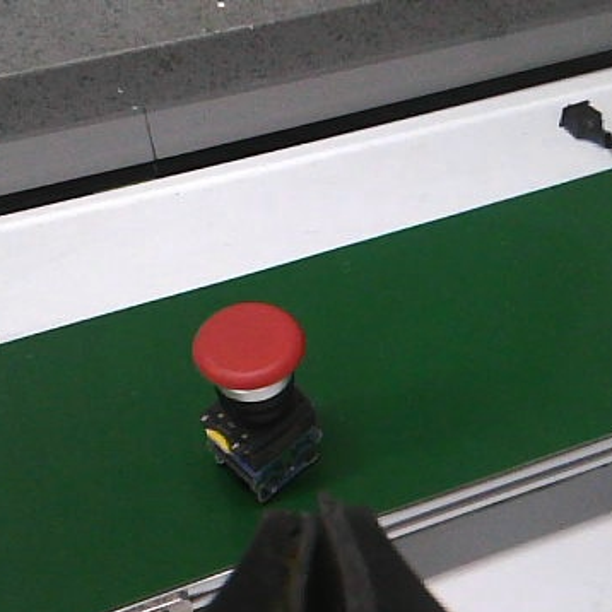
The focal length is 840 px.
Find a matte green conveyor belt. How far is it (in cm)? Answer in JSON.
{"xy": [29, 486], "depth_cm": 34.3}
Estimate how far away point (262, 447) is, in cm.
31.0
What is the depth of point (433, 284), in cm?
40.4
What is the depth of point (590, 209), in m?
0.430
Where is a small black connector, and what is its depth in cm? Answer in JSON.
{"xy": [580, 118], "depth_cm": 57.1}
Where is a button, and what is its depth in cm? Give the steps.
Pixel: (250, 346)
Opposite edges: (194, 347), (305, 347)
Size in pixels = 305 − 194 = 111 px
True size ≈ 3.8 cm
Distance from the camera = focal length × true size / size in pixels = 840 × 3.8 / 111 = 28.8 cm
